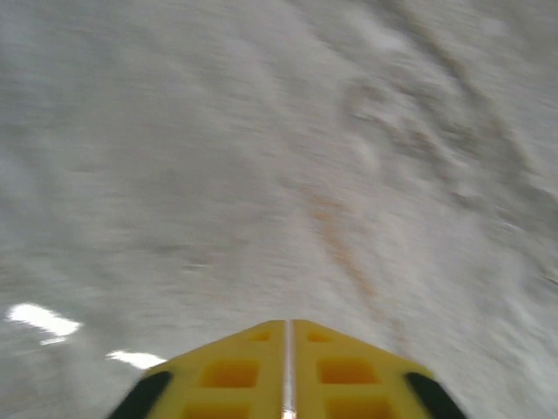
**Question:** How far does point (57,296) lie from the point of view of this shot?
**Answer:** It's roughly 14.1 centimetres from the lens.

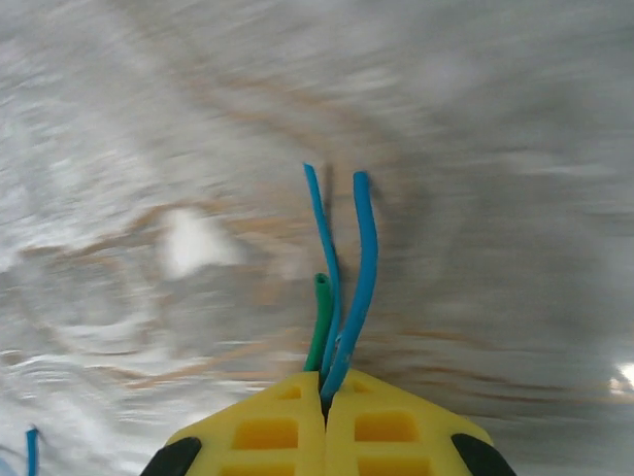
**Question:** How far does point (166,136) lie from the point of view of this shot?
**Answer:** It's roughly 9.8 centimetres from the lens.

